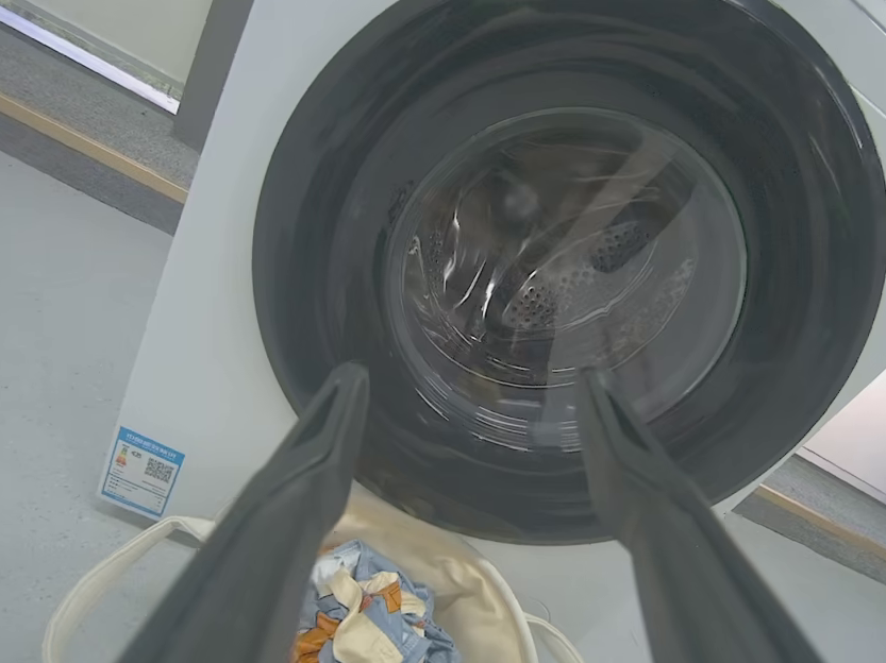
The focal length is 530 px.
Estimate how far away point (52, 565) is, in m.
0.502
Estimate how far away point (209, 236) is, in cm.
41.3
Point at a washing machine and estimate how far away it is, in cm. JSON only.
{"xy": [669, 169], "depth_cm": 40.6}
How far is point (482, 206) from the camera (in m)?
0.447
